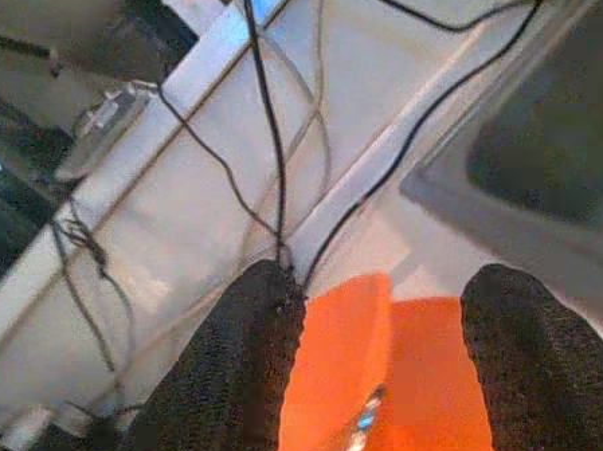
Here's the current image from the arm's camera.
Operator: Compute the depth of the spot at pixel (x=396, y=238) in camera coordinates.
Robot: 17.9 inches
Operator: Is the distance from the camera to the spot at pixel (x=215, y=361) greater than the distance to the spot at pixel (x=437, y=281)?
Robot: No
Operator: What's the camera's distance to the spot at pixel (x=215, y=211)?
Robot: 23.2 inches
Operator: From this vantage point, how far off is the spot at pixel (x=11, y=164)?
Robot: 23.8 inches
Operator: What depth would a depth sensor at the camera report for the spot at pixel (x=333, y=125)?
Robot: 22.8 inches
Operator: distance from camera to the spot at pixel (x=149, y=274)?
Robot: 23.7 inches
